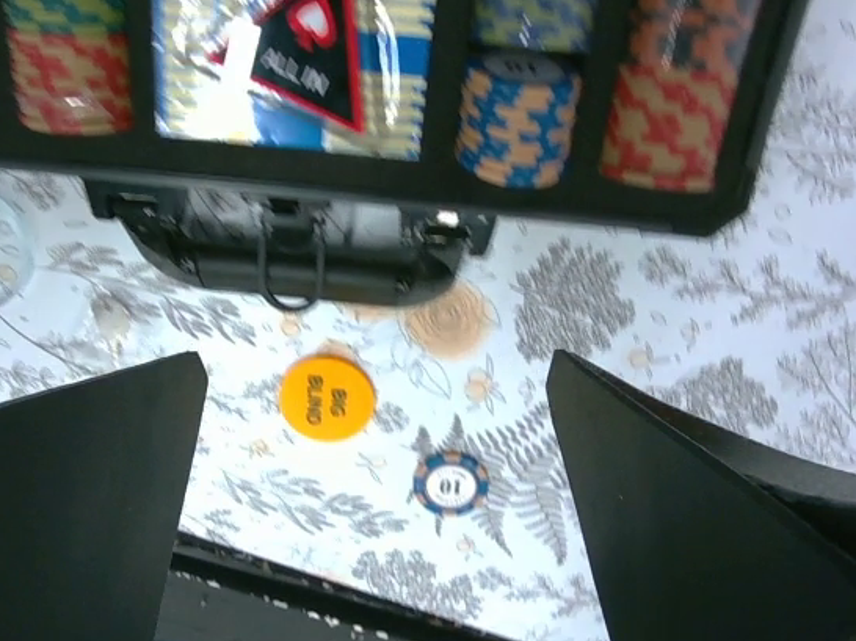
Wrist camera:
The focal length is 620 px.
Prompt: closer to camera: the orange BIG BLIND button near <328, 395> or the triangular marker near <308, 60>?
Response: the triangular marker

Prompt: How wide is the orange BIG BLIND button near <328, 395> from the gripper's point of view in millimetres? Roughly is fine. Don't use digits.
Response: forty-eight millimetres

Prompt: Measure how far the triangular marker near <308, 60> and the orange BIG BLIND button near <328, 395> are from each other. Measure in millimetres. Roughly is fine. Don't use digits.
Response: one hundred seventy-two millimetres

